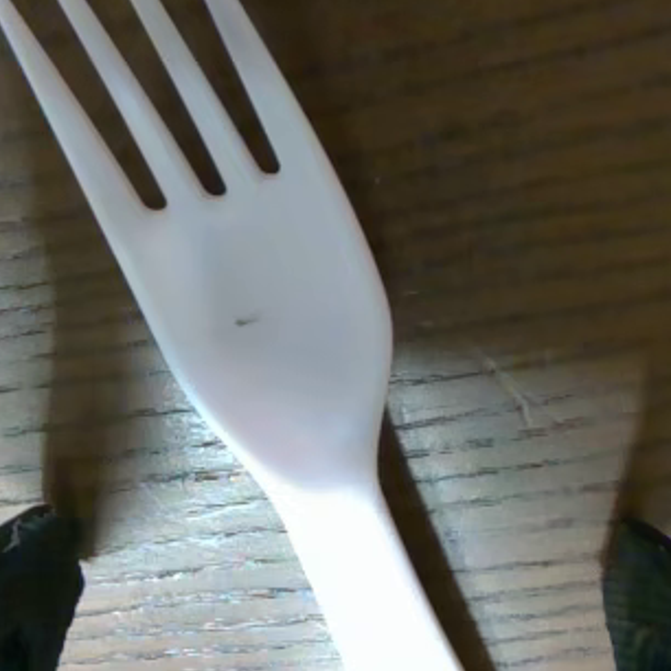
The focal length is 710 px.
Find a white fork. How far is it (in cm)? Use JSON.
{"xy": [246, 268], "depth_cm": 7.8}
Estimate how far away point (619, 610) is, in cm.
9.1
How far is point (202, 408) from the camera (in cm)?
8.5
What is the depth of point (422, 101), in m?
0.070
